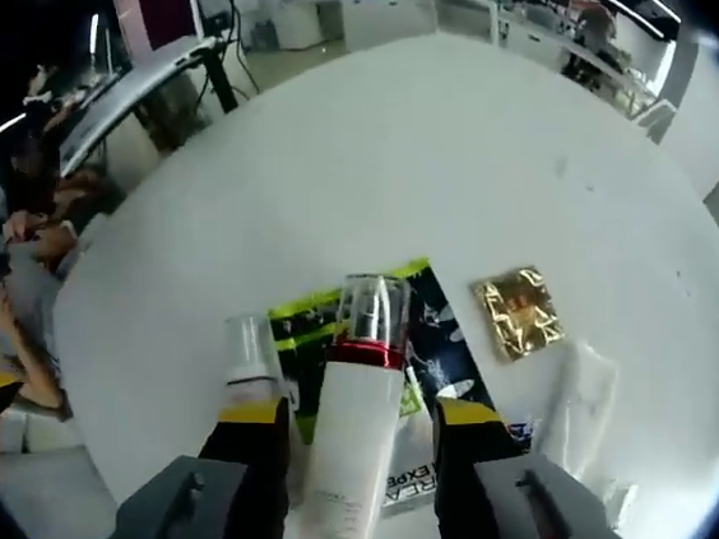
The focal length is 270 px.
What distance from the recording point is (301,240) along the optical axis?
8.42 inches

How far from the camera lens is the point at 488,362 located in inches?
6.25

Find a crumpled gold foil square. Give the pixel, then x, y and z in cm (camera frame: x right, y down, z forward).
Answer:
(518,310), at (11.6, 2.9, 17.2)

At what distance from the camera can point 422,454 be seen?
0.433 ft

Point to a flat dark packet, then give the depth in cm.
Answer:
(446, 357), 15.9 cm

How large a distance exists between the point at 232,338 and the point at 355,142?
0.228 meters

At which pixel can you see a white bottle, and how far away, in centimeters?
[352, 452], 10.6 centimeters

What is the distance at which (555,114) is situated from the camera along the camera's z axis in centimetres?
31.8

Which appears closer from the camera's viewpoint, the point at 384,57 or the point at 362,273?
the point at 362,273

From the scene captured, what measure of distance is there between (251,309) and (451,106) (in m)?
0.347

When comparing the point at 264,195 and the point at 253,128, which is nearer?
the point at 264,195

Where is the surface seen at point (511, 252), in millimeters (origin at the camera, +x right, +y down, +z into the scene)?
(124, -15, 196)

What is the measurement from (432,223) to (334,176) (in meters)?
0.103

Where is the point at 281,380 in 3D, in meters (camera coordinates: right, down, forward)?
(-0.051, 0.072, 0.160)

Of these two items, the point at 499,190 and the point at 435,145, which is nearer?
the point at 499,190

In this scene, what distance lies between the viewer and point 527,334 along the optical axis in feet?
0.535

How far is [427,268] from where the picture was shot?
191mm

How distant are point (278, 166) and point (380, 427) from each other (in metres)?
0.255

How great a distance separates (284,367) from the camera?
0.538 feet

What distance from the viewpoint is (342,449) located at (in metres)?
0.108
